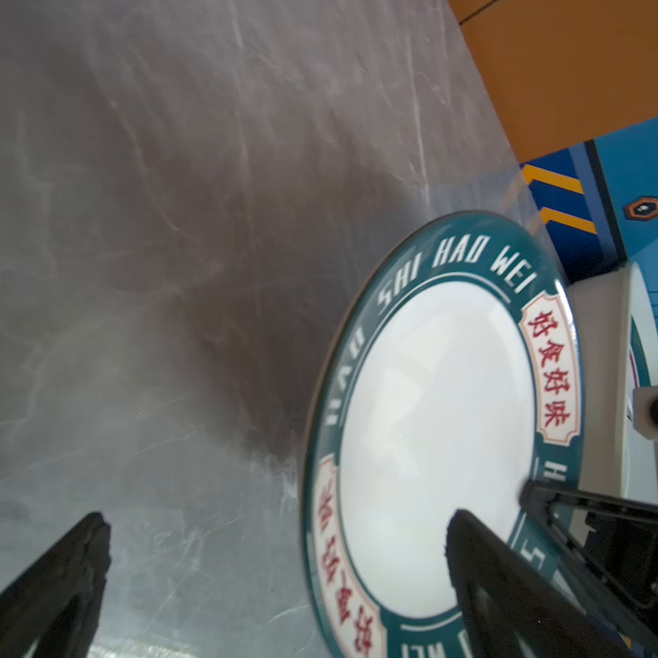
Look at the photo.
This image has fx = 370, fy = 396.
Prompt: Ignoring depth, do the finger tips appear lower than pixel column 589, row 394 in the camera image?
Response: yes

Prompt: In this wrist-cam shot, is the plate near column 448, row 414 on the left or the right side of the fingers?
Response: right

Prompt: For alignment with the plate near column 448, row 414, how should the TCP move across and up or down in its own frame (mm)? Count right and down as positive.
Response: (84, 30)

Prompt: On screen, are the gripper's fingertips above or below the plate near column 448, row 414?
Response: below

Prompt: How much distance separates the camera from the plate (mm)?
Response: 180

